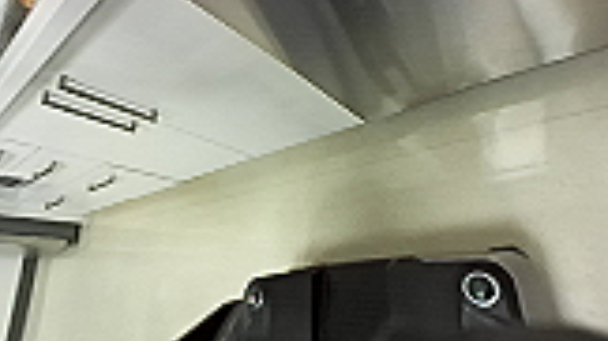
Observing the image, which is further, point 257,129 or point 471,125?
point 257,129

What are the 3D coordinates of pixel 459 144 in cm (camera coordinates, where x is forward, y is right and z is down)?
(94.6, 43.4, -7.4)

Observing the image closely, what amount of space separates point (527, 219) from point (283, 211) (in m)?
0.78

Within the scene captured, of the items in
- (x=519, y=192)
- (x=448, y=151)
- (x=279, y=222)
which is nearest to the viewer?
(x=519, y=192)

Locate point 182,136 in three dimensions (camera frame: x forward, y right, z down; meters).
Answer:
(1.111, -0.399, -0.111)

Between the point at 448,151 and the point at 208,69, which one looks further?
the point at 448,151

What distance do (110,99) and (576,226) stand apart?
1.16 metres

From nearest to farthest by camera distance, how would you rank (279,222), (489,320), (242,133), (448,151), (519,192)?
(489,320)
(519,192)
(448,151)
(242,133)
(279,222)

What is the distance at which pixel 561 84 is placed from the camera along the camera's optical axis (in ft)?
2.74

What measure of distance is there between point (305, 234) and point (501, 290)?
707 mm

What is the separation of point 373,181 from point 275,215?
422mm

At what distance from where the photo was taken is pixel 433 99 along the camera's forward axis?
0.93 m

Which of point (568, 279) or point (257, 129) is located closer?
point (568, 279)

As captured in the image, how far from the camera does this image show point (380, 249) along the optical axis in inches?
39.90

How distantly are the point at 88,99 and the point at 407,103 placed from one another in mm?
832

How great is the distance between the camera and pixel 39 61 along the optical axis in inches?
26.77

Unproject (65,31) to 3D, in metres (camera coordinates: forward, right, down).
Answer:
(0.594, -0.420, -0.246)

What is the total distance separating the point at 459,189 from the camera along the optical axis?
921 mm

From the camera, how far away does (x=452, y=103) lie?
3.230 feet

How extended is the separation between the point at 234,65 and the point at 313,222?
0.63 meters

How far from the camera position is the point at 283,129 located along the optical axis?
3.515 feet

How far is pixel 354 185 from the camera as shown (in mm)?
1122

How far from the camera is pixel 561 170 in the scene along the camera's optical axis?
800 millimetres
